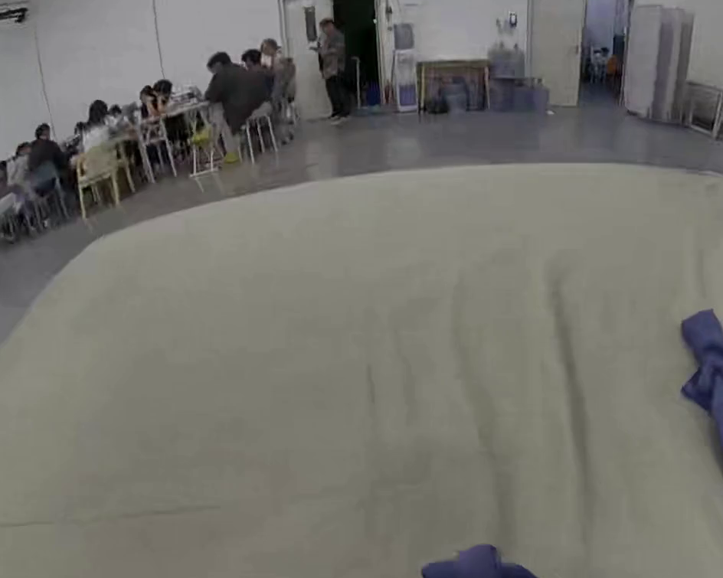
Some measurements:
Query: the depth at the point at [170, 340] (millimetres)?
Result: 550 mm from the camera.
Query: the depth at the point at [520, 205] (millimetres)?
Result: 743 mm from the camera.
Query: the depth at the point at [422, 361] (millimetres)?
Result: 409 mm from the camera.
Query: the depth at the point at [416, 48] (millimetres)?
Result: 5992 mm from the camera.
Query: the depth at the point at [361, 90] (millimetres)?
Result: 6642 mm from the camera.
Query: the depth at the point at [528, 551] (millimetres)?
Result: 222 mm from the camera.
